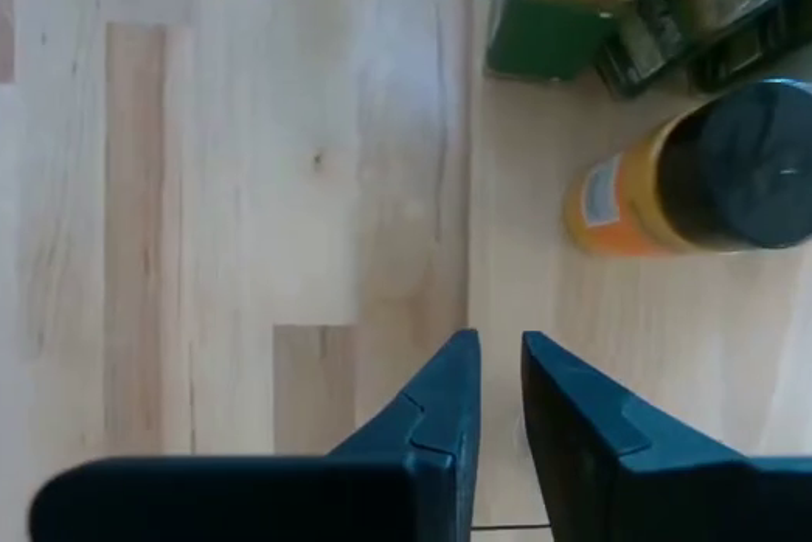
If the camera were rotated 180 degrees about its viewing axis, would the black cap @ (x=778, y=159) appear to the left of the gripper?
Yes
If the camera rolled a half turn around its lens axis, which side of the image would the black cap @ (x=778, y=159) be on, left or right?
Left
